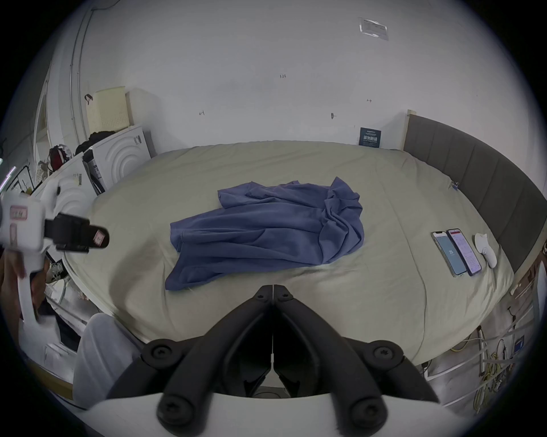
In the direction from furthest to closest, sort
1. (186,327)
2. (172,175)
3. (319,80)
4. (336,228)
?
(319,80) > (172,175) > (336,228) > (186,327)

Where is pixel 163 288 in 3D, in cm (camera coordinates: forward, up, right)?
(24.3, -13.3, -21.0)

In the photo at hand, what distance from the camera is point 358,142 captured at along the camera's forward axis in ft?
3.361

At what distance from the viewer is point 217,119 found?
1053 millimetres

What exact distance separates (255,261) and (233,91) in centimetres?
120.7

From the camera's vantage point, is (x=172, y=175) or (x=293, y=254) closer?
(x=293, y=254)

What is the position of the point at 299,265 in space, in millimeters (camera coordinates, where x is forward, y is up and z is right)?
(274, -82, 45)

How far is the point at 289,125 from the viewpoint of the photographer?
3.389 feet

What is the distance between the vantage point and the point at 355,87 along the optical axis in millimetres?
769

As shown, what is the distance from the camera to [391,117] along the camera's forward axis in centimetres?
83.2

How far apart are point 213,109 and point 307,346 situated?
1387mm

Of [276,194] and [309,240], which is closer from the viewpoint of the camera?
[309,240]

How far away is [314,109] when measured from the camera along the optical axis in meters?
0.937

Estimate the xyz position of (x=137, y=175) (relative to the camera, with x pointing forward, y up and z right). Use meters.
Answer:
(0.754, 0.272, -0.852)

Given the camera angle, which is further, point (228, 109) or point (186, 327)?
point (228, 109)

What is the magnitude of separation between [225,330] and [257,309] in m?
0.022

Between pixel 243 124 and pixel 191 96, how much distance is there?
0.524 meters

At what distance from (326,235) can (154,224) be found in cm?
44.9

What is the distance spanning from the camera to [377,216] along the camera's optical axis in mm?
361

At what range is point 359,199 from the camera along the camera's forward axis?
1.371 feet

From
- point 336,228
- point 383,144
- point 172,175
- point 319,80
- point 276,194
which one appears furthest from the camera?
point 383,144

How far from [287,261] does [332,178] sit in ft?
1.191

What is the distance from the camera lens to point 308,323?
65mm
